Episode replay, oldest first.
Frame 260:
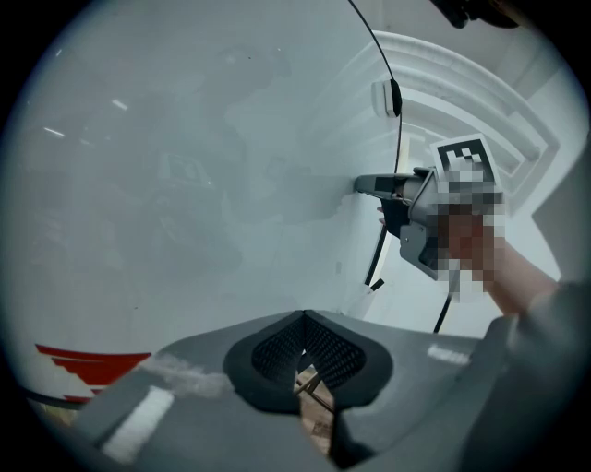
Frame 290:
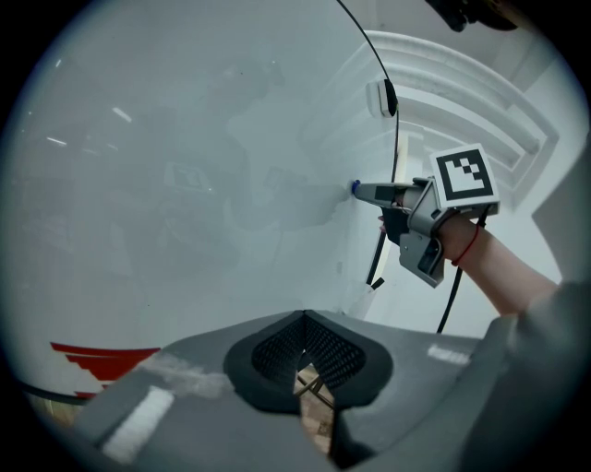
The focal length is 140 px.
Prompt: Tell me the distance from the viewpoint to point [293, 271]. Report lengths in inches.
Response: approximately 7.1 in

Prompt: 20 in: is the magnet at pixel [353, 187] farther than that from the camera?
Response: no

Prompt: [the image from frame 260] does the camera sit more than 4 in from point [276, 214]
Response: yes

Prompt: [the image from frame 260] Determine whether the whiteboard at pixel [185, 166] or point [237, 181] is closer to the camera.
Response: the whiteboard at pixel [185, 166]

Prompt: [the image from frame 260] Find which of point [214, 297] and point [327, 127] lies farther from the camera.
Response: point [327, 127]

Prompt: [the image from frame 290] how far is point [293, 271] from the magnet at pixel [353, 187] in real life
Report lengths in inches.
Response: approximately 7.3 in

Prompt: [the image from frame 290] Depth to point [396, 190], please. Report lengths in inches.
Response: approximately 6.4 in

